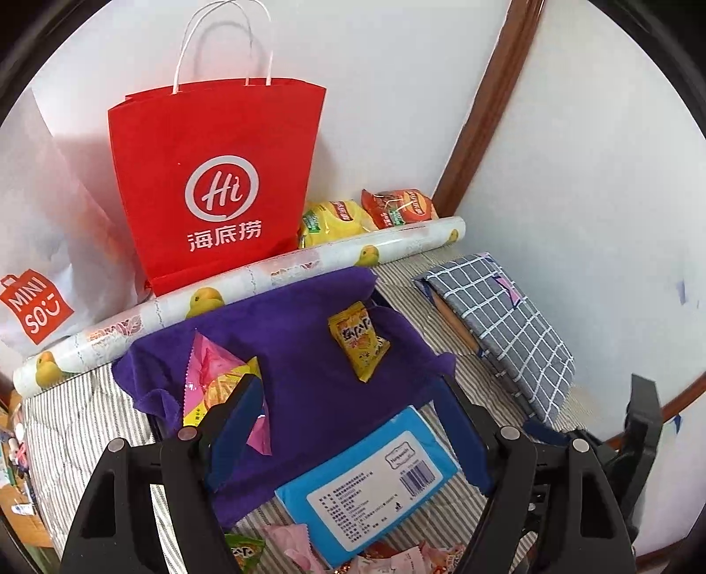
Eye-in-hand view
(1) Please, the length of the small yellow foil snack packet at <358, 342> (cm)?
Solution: 8.3 cm, roughly.
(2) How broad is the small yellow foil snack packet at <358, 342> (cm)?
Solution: 4.6 cm or so.
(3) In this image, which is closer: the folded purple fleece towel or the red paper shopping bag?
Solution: Looks like the red paper shopping bag.
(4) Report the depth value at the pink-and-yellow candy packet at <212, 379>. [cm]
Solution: Roughly 21.6 cm.
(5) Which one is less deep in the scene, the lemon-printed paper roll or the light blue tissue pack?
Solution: The light blue tissue pack.
